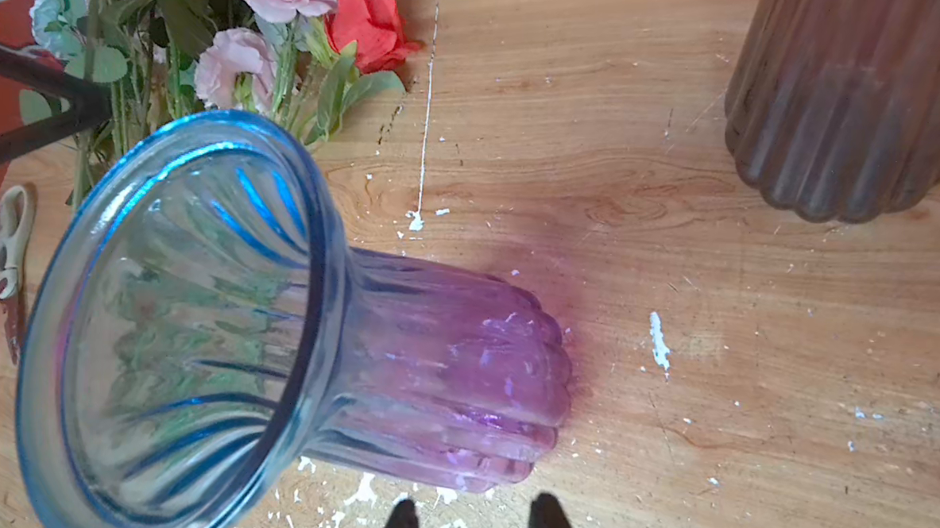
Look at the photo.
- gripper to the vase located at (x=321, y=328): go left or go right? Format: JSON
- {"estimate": "left"}
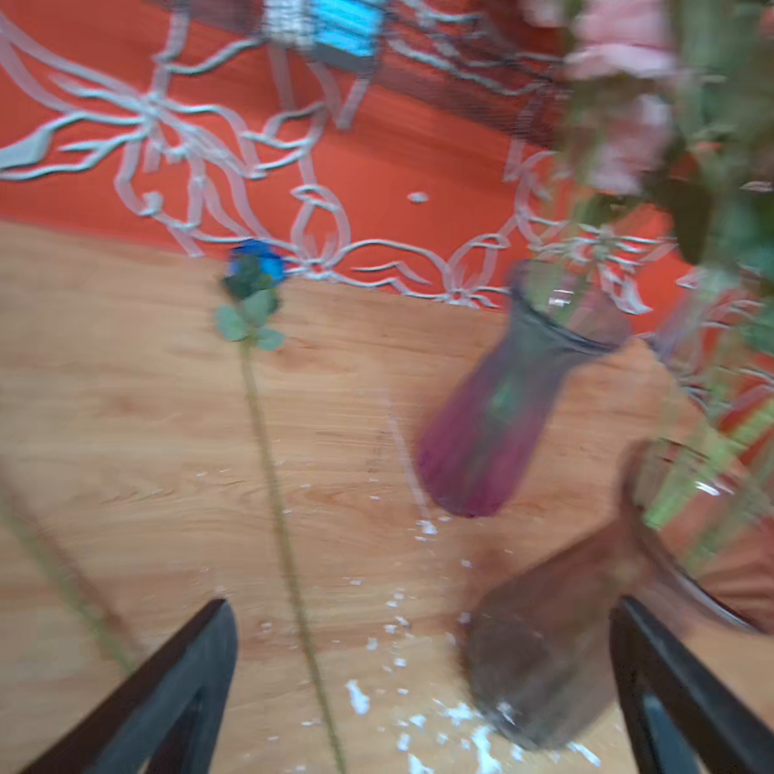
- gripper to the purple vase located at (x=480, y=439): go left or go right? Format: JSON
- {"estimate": "right"}
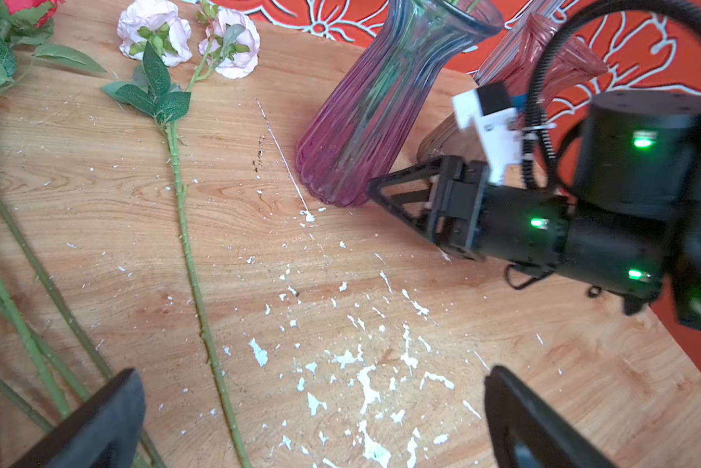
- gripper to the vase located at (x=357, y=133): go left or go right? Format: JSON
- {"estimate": "right"}
